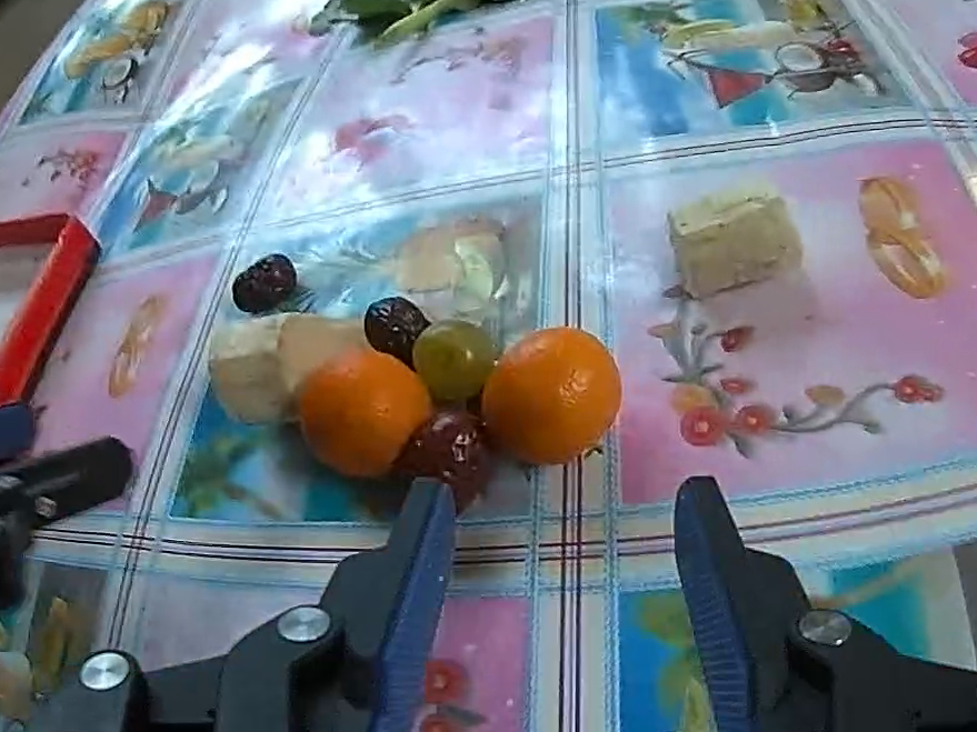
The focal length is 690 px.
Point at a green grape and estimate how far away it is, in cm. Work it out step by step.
Position in the image: (454, 353)
Edge pixels: (422, 379), (489, 336)
Span in pixels = sqrt((489 - 422)^2 + (379 - 336)^2) = 80 px
Physical span: about 2.2 cm
Distance = focal length * physical span / span in pixels = 690 * 2.2 / 80 = 19.0 cm
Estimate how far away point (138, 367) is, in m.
0.249
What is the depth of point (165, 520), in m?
0.198
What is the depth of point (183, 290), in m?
0.271
